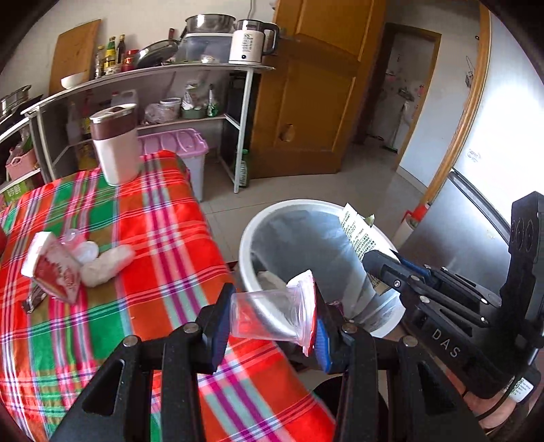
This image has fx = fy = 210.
The camera sees the spot at (213, 273) at a depth of 8.6 inches.
In the comparison between the spot at (286, 335) and the spot at (167, 211), the closer to the camera is the spot at (286, 335).
Between the spot at (365, 70) and the spot at (202, 273), the greater distance from the camera belongs to the spot at (365, 70).
